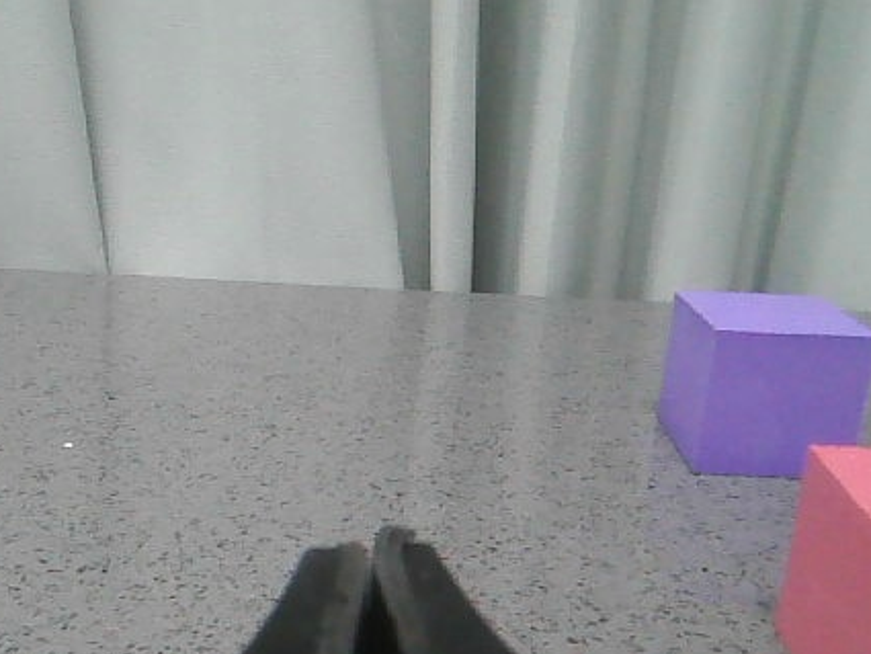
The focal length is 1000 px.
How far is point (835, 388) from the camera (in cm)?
38.3
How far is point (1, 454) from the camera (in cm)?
39.3
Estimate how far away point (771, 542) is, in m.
0.347
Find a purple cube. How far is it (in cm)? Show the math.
Pixel: (767, 372)
Edge pixels: (664, 379), (868, 390)
Apparent span = sqrt((868 - 664)^2 + (390 - 379)^2) = 204 px
Real span ≈ 8.0 cm
Depth = focal length * real span / apparent span = 1000 * 8.0 / 204 = 39.2 cm
